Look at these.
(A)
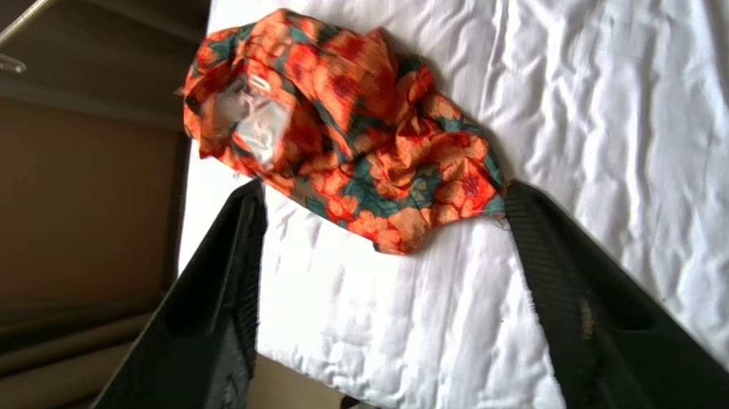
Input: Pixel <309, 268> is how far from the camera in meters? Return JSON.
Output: {"answer_m": 0.793}
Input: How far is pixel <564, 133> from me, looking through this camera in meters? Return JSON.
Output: {"answer_m": 0.616}
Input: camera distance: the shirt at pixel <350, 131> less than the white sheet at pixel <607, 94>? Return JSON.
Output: {"answer": false}
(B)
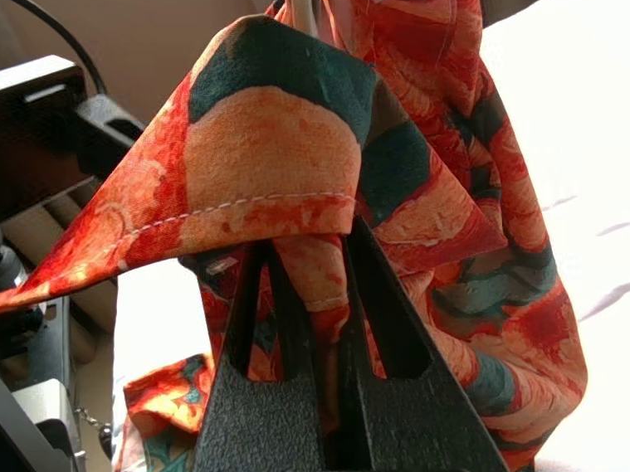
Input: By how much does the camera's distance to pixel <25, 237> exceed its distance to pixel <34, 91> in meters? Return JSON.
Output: {"answer_m": 1.104}
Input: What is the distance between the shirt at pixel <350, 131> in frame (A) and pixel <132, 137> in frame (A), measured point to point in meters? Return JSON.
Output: {"answer_m": 1.231}
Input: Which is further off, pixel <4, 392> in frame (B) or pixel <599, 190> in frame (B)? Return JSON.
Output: {"answer": "pixel <599, 190> in frame (B)"}
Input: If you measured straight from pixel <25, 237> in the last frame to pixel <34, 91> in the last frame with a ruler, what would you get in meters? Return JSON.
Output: {"answer_m": 1.274}
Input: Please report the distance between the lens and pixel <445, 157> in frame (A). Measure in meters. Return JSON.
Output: {"answer_m": 0.680}
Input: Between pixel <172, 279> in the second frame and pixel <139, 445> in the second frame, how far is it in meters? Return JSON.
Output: {"answer_m": 0.222}
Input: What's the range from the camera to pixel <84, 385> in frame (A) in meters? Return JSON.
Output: {"answer_m": 1.286}
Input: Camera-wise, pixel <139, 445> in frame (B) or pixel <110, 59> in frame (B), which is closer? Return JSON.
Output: {"answer": "pixel <139, 445> in frame (B)"}
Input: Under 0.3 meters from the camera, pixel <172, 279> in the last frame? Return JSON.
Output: {"answer": false}
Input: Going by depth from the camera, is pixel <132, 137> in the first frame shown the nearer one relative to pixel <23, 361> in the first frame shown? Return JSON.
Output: {"answer": false}
